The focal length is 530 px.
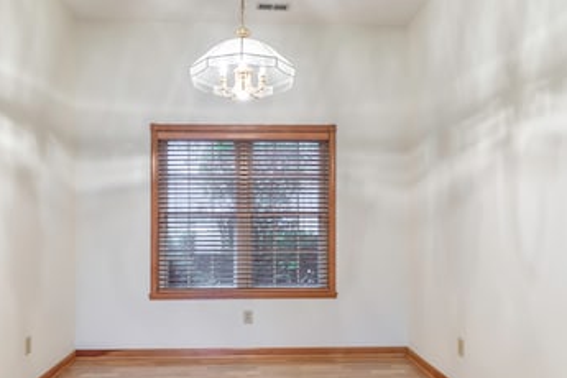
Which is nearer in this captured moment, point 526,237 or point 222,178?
point 526,237

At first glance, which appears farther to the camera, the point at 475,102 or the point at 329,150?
the point at 329,150

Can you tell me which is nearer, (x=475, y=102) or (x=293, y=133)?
(x=475, y=102)

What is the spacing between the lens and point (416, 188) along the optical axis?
4924mm

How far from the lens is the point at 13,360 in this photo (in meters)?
3.46

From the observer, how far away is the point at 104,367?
444cm

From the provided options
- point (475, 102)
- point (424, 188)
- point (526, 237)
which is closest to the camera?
point (526, 237)

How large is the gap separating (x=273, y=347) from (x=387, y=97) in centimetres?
261

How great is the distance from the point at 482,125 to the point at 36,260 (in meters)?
3.33

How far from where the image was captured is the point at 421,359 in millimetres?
4541

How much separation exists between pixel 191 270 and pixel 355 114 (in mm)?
2153

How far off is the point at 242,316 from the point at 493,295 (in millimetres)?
2378

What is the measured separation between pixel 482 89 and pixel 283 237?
7.33 ft

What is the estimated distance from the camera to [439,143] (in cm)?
436

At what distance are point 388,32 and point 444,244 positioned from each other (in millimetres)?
2222

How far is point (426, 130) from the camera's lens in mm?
4681

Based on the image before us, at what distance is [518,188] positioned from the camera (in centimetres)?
305

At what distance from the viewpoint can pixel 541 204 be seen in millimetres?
2805

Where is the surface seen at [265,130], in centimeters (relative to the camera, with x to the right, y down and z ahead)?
(-18, -53, 504)

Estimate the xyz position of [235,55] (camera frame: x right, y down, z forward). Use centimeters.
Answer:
(-25, -68, 282)

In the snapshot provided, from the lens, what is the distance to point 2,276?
11.0 feet

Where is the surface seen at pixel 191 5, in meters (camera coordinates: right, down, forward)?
(-0.80, -1.55, 4.68)

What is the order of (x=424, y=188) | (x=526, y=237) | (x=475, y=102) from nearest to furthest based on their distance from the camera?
(x=526, y=237) → (x=475, y=102) → (x=424, y=188)
